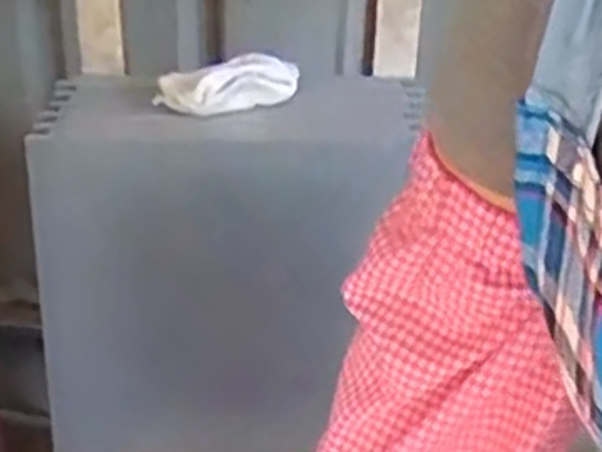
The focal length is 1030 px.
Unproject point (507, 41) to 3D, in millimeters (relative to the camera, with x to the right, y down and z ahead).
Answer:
(62, -56, 312)

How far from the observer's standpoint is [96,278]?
0.866 meters

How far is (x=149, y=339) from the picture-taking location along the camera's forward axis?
0.893m

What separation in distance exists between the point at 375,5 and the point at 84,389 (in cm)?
43.3

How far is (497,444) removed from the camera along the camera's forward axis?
38.7cm

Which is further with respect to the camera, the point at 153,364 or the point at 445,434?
the point at 153,364

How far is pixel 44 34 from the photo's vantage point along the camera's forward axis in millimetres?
1401

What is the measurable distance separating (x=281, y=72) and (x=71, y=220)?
0.219 meters

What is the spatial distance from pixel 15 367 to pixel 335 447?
126.9 cm

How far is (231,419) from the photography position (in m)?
0.926

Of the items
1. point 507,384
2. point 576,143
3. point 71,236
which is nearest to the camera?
point 576,143

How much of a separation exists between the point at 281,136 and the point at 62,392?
0.299 m

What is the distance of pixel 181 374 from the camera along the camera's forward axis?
35.63 inches

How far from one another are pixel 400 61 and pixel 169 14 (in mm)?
442

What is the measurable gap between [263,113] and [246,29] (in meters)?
0.447

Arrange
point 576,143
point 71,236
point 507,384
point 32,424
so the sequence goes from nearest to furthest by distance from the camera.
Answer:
point 576,143 < point 507,384 < point 71,236 < point 32,424

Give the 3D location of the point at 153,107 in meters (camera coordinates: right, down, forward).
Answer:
(-0.128, -0.102, 0.882)

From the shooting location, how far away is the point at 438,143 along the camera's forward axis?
1.175ft

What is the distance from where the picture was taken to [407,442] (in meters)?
0.396

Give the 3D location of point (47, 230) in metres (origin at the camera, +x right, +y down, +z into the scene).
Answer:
(-0.211, 0.003, 0.848)

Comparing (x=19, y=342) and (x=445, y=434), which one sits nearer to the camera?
(x=445, y=434)

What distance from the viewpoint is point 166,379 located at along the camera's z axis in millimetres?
899

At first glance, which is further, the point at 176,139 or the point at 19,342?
the point at 19,342
